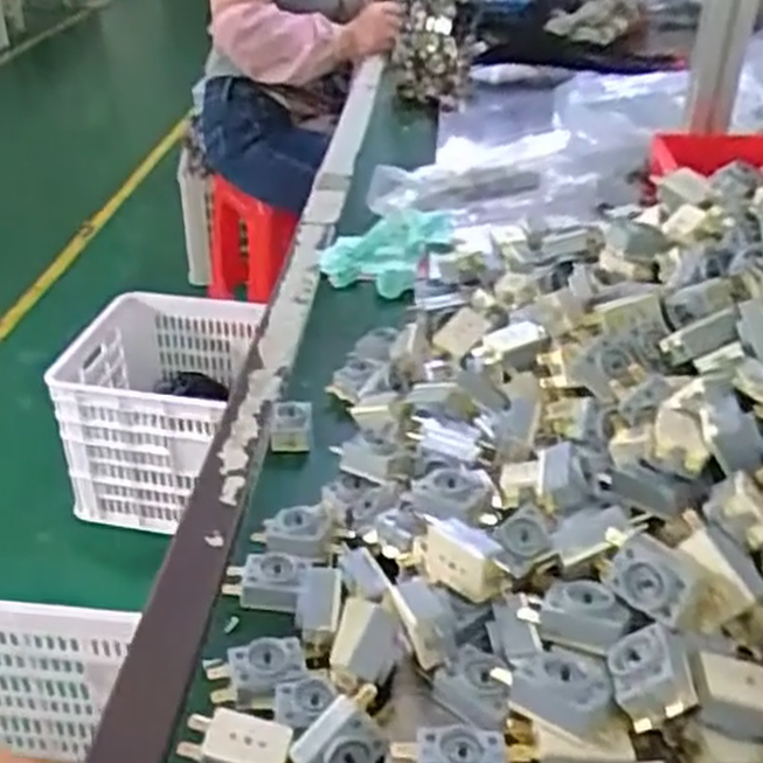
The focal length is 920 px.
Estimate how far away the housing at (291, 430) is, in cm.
64.6
